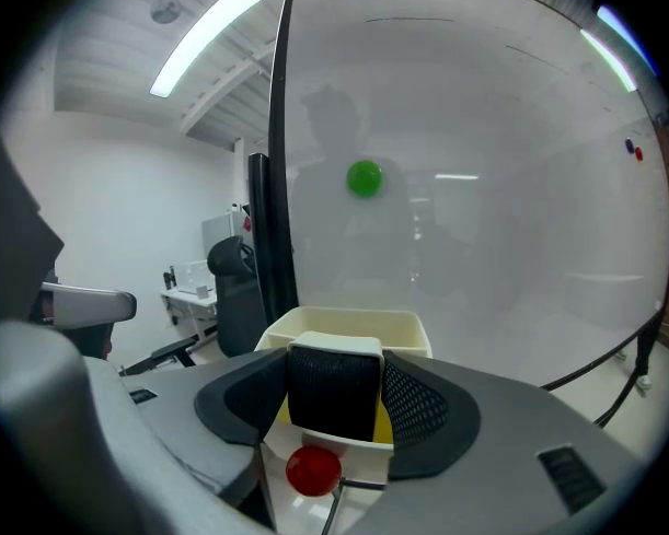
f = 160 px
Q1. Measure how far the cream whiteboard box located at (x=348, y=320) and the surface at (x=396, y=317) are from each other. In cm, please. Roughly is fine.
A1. About 4cm.

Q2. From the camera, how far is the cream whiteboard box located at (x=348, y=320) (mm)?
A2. It's roughly 153mm from the lens.

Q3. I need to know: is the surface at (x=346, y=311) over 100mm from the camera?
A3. yes

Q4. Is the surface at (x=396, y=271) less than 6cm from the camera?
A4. no

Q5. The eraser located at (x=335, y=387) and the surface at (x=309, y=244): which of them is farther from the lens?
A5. The more distant is the surface at (x=309, y=244).

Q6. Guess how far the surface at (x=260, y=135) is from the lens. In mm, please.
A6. Depth: 2221mm.

